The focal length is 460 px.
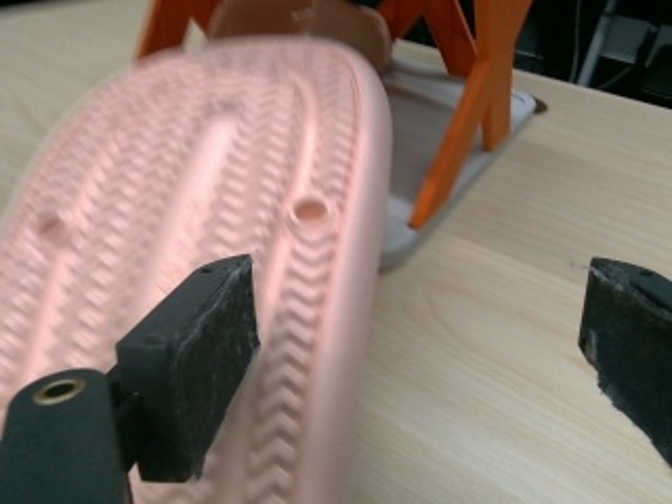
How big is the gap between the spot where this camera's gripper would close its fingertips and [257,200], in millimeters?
47

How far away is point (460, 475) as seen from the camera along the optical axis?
15.4 centimetres

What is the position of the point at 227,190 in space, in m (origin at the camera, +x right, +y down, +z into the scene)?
(-0.029, -0.017, 0.129)

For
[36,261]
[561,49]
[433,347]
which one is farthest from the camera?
[561,49]

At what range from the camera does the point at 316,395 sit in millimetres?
103

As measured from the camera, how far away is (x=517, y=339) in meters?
0.198

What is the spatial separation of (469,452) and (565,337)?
0.250 feet

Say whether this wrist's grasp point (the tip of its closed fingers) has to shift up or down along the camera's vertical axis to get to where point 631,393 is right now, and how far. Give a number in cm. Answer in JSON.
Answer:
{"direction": "down", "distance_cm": 1.9}

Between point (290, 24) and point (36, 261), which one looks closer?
point (36, 261)

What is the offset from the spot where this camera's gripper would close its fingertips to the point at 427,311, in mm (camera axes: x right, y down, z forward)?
(24, 22, 99)

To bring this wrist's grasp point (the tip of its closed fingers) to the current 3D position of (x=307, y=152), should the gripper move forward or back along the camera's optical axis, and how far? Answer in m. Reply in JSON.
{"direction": "forward", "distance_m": 0.022}

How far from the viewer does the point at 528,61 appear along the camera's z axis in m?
2.082

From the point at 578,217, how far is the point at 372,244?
0.202 meters

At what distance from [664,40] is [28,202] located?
199.1 centimetres

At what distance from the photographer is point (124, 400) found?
6.6 cm

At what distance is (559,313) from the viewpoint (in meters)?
0.208

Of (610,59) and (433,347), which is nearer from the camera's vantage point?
(433,347)

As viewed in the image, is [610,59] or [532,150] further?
[610,59]

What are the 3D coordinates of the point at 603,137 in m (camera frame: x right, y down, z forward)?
(0.216, -0.092, 0.348)

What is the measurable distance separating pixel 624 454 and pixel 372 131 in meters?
0.147

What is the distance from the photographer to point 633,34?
5.181 feet

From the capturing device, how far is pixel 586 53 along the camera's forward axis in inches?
68.44

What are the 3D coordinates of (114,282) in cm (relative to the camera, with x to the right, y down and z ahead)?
(-5.9, 0.8, 12.9)

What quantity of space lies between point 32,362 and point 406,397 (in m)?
0.122

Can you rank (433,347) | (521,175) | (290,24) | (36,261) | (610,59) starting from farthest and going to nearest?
1. (610,59)
2. (290,24)
3. (521,175)
4. (433,347)
5. (36,261)

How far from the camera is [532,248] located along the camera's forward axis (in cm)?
24.4

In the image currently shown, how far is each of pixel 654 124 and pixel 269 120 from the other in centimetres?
37.9
